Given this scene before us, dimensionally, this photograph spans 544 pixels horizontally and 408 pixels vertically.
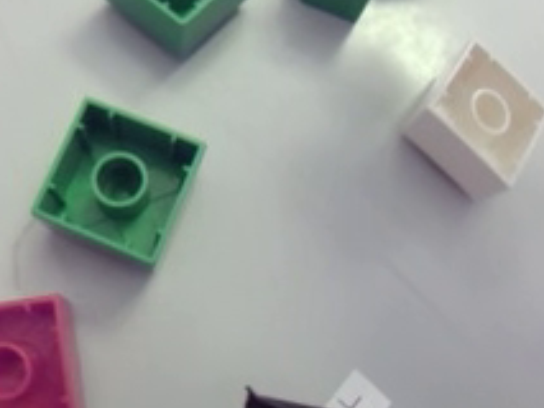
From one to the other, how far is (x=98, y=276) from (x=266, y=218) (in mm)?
48

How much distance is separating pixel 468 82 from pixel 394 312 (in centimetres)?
6.7

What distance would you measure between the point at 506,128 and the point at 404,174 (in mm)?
34

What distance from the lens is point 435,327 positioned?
161mm

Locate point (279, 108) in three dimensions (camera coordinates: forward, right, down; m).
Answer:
(0.165, 0.003, -0.027)

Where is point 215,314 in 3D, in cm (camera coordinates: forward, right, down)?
(14.9, -1.4, 2.9)

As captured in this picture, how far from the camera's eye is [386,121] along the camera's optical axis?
171 mm

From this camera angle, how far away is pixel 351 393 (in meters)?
0.152

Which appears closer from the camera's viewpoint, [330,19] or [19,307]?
[19,307]

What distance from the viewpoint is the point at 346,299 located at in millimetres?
157

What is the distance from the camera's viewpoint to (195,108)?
160 millimetres

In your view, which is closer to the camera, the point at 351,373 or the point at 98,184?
the point at 98,184

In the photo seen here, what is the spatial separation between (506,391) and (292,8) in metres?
0.132

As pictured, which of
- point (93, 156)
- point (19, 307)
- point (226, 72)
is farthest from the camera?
point (226, 72)

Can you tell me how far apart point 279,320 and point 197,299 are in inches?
0.89

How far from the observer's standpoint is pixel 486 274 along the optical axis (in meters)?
0.167

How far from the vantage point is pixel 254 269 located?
15.4 centimetres

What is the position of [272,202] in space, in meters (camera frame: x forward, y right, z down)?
(0.159, 0.000, 0.000)

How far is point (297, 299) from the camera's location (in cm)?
15.4

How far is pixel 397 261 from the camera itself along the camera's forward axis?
0.532 ft

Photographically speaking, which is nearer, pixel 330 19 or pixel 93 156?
pixel 93 156

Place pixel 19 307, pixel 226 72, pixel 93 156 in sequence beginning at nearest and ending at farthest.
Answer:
pixel 19 307 → pixel 93 156 → pixel 226 72

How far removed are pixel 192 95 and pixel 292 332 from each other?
2.79 inches
